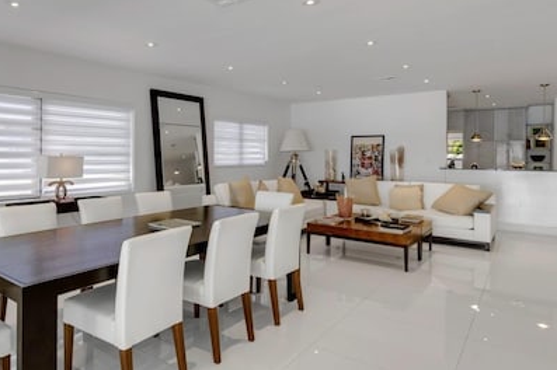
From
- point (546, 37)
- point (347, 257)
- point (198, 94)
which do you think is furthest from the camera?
point (198, 94)

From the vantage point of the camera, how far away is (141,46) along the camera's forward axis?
13.6 feet

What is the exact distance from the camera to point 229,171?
738 cm

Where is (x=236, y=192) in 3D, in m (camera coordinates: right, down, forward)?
(-0.69, 0.11, 6.15)

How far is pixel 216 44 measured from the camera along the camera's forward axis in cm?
418

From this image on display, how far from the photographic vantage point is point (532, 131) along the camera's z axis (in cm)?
1057

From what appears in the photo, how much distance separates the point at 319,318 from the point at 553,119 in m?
8.79

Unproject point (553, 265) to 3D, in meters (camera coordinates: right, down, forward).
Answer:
(3.17, 0.92, 5.42)

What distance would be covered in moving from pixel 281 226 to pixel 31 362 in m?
1.95

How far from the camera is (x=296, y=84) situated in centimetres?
684

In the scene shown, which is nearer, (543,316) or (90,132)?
(543,316)

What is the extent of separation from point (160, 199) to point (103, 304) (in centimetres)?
197

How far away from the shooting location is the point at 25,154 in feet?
13.4

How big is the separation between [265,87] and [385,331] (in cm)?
485

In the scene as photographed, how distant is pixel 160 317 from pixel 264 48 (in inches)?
128

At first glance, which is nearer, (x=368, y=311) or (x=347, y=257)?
(x=368, y=311)

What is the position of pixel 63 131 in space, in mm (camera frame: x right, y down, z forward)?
(-2654, -663, 4481)

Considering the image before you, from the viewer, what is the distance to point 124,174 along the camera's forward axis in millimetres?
5293

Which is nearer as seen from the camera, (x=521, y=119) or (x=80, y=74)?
(x=80, y=74)

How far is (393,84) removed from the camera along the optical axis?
7162mm

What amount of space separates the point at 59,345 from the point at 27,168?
238 cm

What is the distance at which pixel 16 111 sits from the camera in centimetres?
395

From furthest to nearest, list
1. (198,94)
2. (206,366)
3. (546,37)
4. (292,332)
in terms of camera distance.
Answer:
1. (198,94)
2. (546,37)
3. (292,332)
4. (206,366)
